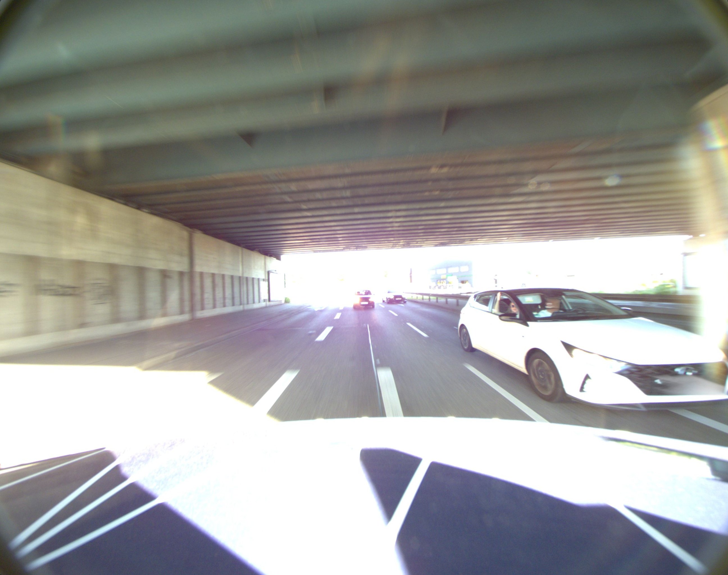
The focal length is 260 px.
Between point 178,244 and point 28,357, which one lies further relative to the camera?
point 178,244

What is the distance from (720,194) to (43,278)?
49.2 feet

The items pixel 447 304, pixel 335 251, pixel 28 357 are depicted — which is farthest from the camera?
pixel 335 251

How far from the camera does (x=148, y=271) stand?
10.0 meters

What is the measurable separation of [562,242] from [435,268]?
51413 mm

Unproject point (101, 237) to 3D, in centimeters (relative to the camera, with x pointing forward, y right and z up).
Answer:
(825, -853, 169)

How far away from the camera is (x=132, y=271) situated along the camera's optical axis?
932 centimetres

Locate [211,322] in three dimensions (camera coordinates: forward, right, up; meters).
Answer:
(12.59, -7.58, -1.59)

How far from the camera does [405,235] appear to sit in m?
17.5

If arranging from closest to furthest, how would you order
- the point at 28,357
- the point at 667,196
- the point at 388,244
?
the point at 28,357
the point at 667,196
the point at 388,244

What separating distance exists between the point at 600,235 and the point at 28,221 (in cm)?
2971

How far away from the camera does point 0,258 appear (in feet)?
19.5

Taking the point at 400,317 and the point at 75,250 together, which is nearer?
the point at 75,250

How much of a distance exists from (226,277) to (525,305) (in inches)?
628

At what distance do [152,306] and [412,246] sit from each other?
18.2 metres

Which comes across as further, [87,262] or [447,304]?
[447,304]

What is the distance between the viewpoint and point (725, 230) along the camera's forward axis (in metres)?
4.51

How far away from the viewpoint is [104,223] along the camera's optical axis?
8374 mm

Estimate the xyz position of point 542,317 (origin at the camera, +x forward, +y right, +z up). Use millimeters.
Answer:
(4953, 3435, -517)

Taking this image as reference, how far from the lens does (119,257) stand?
8853 millimetres

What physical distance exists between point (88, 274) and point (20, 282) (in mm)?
1590

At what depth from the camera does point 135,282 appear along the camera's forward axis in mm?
9451

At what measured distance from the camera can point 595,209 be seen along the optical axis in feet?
40.4
